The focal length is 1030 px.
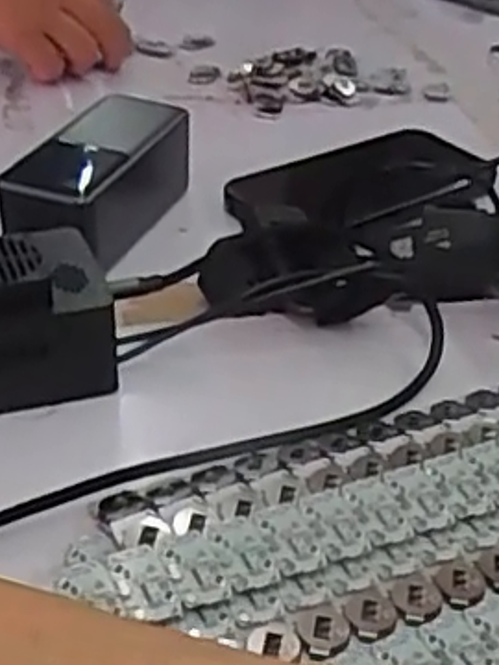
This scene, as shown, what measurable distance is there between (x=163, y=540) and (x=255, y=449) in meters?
0.069

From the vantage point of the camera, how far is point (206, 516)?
1.184 ft

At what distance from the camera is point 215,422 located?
45.5 cm

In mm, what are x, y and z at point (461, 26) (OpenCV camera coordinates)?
(194, -278, 971)

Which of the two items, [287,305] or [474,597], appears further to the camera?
[287,305]

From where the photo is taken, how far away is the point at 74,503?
37.2 centimetres

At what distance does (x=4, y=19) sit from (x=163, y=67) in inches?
5.07

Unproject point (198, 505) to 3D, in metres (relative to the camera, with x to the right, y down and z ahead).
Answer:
(-0.018, 0.063, 0.368)

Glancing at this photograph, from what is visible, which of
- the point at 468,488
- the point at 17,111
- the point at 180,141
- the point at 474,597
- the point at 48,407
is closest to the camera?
the point at 474,597

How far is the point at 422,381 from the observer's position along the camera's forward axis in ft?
1.479

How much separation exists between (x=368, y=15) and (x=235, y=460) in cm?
70.7

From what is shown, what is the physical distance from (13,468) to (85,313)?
0.069m

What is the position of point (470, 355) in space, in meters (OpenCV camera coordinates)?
(0.105, 0.011, 0.486)

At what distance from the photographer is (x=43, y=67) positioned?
2.523ft

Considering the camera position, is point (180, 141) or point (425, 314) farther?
point (180, 141)

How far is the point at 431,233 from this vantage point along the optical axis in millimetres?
527

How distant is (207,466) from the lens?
0.390 meters

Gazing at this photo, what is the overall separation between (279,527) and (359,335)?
0.538 ft

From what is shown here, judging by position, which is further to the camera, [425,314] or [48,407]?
[425,314]

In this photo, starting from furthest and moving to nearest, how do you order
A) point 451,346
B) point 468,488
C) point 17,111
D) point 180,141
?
point 17,111
point 180,141
point 451,346
point 468,488

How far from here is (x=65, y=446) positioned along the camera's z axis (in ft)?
1.421

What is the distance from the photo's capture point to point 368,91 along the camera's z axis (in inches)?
31.43

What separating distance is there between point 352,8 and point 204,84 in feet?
1.060
